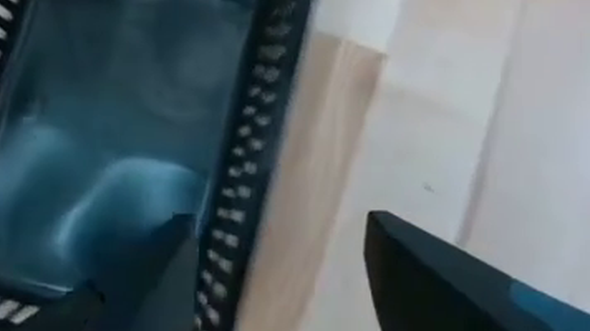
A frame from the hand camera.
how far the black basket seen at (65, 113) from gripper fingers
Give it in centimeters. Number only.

11.4

